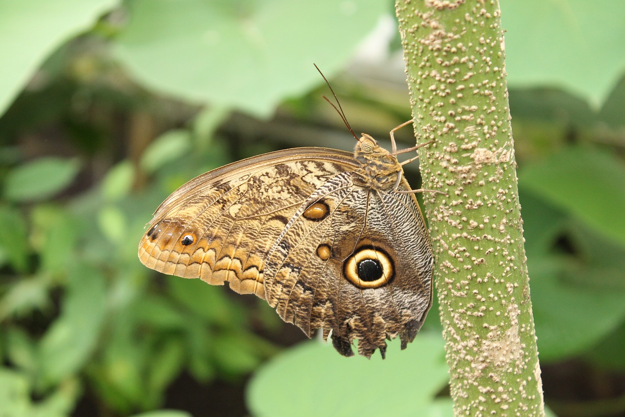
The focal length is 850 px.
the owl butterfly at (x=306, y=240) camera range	21.4 centimeters.
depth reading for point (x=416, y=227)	19.8 centimeters.
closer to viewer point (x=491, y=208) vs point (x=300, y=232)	Point (x=491, y=208).
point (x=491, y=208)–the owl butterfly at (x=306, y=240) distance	6.8 centimeters.
